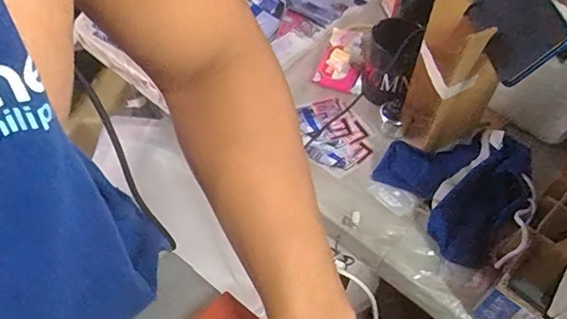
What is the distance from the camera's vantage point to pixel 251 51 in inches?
12.44

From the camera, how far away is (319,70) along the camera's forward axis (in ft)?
2.38

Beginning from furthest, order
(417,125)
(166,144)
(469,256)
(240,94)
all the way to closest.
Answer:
(166,144), (417,125), (469,256), (240,94)

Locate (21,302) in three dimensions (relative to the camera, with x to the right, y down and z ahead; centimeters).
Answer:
(-11.9, 6.5, 22.5)

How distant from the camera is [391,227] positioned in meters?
0.56

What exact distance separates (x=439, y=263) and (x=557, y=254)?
12.4 cm

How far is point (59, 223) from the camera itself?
0.702 ft

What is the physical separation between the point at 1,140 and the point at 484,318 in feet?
1.50

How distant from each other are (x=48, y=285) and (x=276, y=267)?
129 millimetres

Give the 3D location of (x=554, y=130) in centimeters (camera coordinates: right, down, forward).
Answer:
(37.0, -3.9, 64.1)

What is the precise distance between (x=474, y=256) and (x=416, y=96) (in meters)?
0.23

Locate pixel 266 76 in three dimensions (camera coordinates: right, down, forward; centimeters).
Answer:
(-1.1, -5.5, 32.3)

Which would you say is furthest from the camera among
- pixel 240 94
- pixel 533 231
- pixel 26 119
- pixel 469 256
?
pixel 469 256

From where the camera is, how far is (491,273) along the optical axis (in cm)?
50.6

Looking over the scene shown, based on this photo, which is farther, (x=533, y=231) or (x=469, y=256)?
(x=469, y=256)

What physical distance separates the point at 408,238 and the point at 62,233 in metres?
0.42

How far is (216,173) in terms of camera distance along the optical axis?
1.061ft

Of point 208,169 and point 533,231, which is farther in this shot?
point 533,231

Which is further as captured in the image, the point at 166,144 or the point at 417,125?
the point at 166,144

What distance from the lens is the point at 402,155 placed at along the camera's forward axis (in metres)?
0.61

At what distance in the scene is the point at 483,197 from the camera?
53.8 centimetres

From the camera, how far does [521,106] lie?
664 millimetres

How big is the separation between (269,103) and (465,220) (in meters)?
0.33
